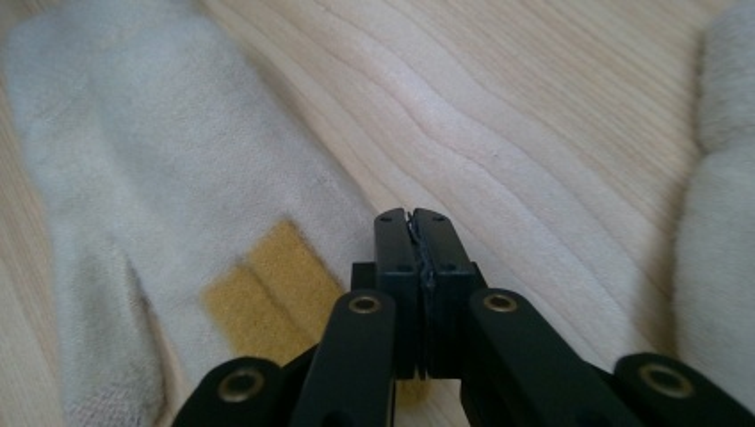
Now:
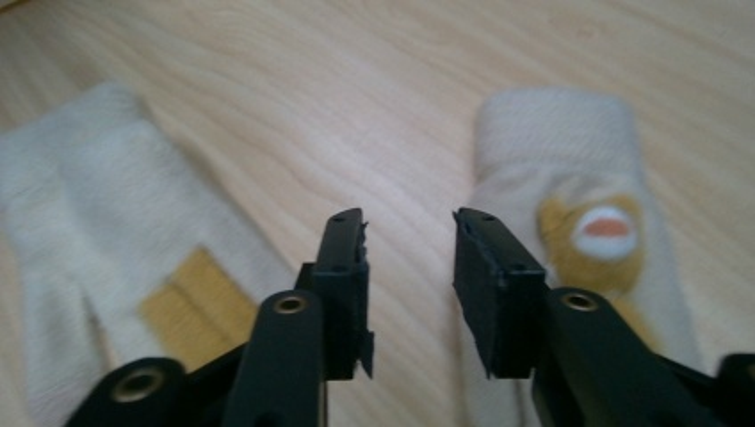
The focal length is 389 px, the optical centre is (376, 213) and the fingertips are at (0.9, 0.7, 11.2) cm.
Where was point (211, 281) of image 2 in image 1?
[300, 271]
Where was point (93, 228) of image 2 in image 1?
[138, 174]
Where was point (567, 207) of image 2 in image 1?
out of view
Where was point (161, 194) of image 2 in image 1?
[231, 135]
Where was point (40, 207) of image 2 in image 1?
[67, 136]
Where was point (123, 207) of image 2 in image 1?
[178, 149]
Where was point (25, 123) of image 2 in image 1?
[43, 11]
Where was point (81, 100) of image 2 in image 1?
out of view
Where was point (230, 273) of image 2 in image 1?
[328, 261]
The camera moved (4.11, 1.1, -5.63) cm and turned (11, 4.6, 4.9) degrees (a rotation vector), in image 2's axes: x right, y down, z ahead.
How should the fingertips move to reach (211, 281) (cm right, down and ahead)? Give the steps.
In image 1: (300, 271)
Lens distortion: small
With the camera's turn undone = (300, 271) rotated by (-11, -4.6, -4.9) degrees = (271, 361)
Disparity in y = 361 − 281 = 80 px
Pixels from centre = 361 − 213 = 148 px
Depth = (focal length × move down − pixels from centre × move ahead) ÷ disparity = (389 × 1.1 − 148 × (-5.63)) ÷ 80 = (427.9 − (-833.24)) ÷ 80 = 1261.14 ÷ 80 = 15.8 cm
Right of the camera = (x − centre x) × depth ÷ focal length = (211 − 376) × 15.8 ÷ 389 = -6.7 cm
Down from the camera = (y − centre y) × depth ÷ focal length = (281 − 213) × 15.8 ÷ 389 = 2.8 cm
Offset = (right, down, depth) − fingertips = (-6.7, 2.8, 15.8) − (0.9, 0.7, 11.2) = (-7.6, 2.1, 4.6) cm
Is that point where the fingertips would close? no
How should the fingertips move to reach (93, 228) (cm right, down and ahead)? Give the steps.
In image 1: (138, 174)
Lens distortion: small
With the camera's turn undone = (138, 174) rotated by (-11, -4.6, -4.9) degrees = (92, 272)
Disparity in y = 272 − 228 = 44 px
Pixels from centre = 272 − 213 = 59 px
Depth = (focal length × move down − pixels from centre × move ahead) ÷ disparity = (389 × 1.1 − 59 × (-5.63)) ÷ 44 = (427.9 − (-332.17)) ÷ 44 = 760.07 ÷ 44 = 17.3 cm
Right of the camera ≈ -12.8 cm
Down from the camera ≈ 0.7 cm
Offset = (right, down, depth) − fingertips = (-12.8, 0.7, 17.3) − (0.9, 0.7, 11.2) = (-13.7, 0.0, 6.1) cm
Is that point where the fingertips would close? no
